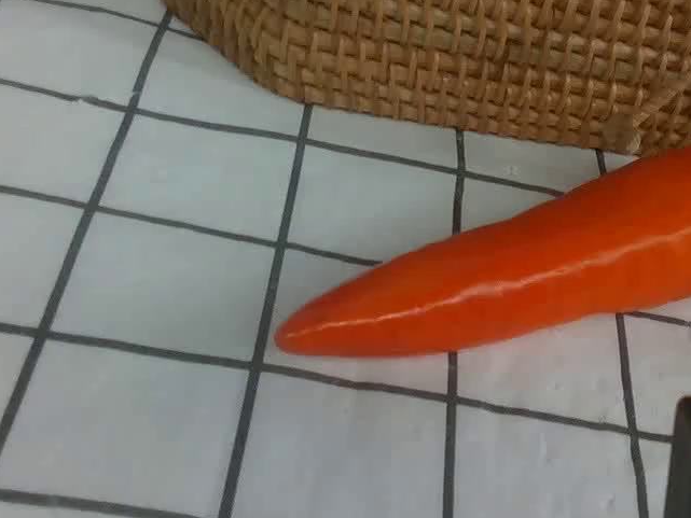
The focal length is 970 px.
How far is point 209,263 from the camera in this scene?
9.94 inches

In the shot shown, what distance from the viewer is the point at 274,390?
23.2 centimetres

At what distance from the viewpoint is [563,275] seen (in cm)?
24.3

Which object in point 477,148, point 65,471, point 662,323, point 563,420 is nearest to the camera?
point 65,471

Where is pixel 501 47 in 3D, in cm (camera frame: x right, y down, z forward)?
(4.5, -6.2, 27.9)

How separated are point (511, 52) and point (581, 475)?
12.4 cm

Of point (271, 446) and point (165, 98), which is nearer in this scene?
point (271, 446)

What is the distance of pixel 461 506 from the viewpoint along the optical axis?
221 millimetres

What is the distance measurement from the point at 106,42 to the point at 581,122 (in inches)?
5.80

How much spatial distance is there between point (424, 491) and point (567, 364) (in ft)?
0.18

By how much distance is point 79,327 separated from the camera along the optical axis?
0.23m

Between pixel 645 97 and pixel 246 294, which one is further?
pixel 645 97

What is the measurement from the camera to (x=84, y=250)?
24.9cm

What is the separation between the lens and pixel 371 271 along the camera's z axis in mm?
243

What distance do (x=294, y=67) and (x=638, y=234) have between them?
0.366ft

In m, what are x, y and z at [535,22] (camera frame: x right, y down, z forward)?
(0.054, -0.068, 0.274)

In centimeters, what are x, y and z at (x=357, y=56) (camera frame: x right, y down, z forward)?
(0.3, -5.9, 28.4)

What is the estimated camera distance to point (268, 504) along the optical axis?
0.700 ft

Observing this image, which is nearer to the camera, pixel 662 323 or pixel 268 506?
pixel 268 506

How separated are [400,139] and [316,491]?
4.75 inches

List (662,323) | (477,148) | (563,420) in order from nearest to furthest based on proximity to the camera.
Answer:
(563,420)
(662,323)
(477,148)

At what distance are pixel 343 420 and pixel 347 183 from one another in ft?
0.26

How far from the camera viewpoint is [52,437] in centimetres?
21.5
